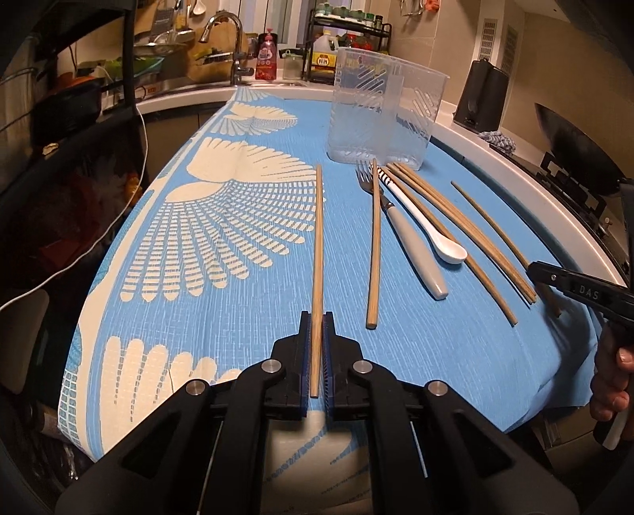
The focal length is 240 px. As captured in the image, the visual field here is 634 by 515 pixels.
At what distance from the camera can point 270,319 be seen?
0.129m

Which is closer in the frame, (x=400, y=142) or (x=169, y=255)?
(x=169, y=255)

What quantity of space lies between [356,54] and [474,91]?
528mm

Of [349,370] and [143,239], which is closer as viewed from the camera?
[349,370]

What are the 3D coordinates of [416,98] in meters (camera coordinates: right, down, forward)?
(0.128, -0.207, 0.248)

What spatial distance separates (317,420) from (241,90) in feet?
2.423

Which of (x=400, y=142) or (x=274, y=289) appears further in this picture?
(x=400, y=142)

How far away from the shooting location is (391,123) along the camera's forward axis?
0.897 ft

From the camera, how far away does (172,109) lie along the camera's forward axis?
54.7cm

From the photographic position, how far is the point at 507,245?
0.715 feet

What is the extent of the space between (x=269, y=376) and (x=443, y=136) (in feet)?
1.883

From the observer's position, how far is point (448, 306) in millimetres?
147

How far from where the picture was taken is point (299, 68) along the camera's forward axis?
938 mm

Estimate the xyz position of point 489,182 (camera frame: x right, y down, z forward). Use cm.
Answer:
(31.5, -13.9, 35.0)

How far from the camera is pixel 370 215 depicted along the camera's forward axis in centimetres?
21.7

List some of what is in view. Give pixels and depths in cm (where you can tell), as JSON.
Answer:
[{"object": "white spoon", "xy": [431, 234], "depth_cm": 19.5}, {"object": "light wooden chopstick", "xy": [317, 246], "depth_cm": 17.7}, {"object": "grey-handled fork", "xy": [412, 246], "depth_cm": 17.6}, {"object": "clear plastic utensil holder", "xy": [384, 118]}]

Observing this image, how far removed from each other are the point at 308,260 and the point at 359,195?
0.359ft

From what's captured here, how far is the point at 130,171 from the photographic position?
1.990 feet
